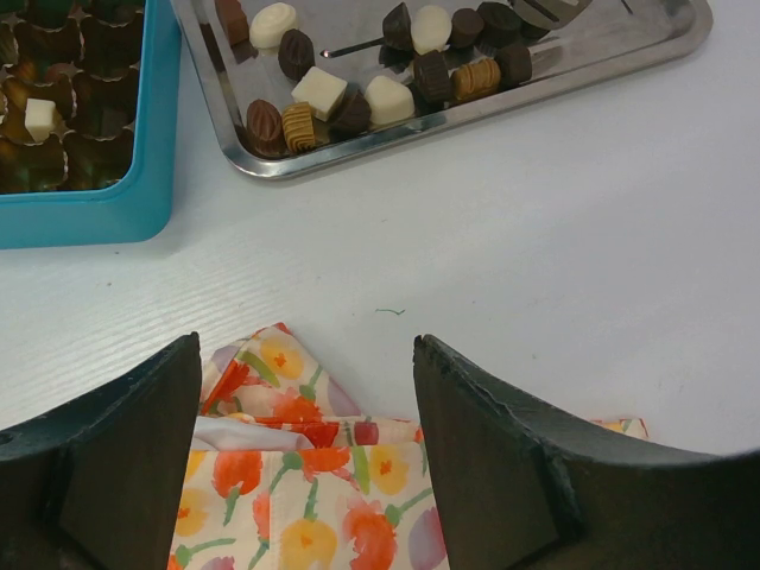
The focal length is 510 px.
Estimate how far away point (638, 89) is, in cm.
34.7
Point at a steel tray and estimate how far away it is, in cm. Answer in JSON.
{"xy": [629, 35], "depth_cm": 36.0}
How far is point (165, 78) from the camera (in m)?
0.325
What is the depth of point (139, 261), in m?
0.318
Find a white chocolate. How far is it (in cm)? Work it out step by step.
Location: (318, 92)
Edges: (302, 79), (338, 104)
Size in the image = √((338 - 302)² + (104 - 79)²) = 44 px
True size ≈ 3.0 cm
Distance from the camera = focal length × true size / size in the image = 510 × 3.0 / 44 = 34.8 cm
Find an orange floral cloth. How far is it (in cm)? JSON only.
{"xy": [325, 507], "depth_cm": 24.7}
